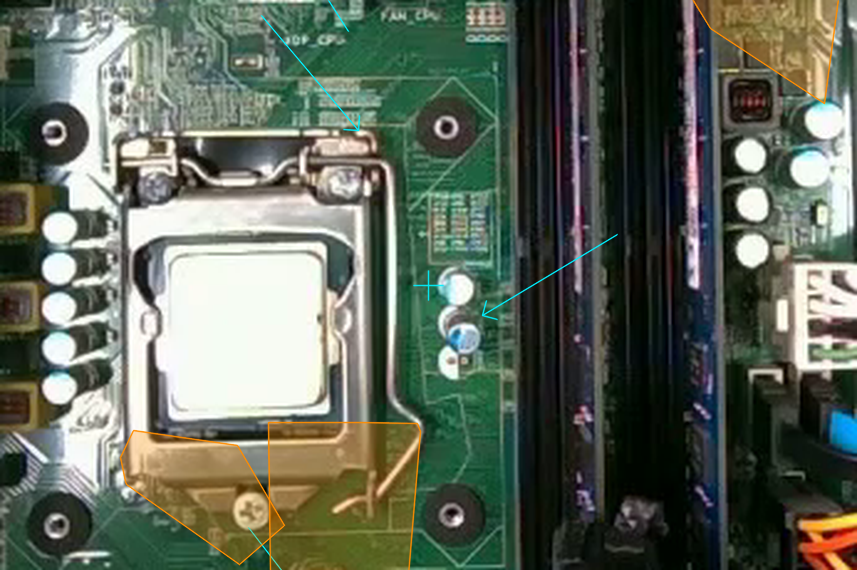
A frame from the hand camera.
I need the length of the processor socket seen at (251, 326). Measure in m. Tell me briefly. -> I make the processor socket seen at (251, 326) about 0.067 metres.
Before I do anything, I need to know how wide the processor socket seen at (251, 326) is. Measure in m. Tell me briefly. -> Roughly 0.048 metres.
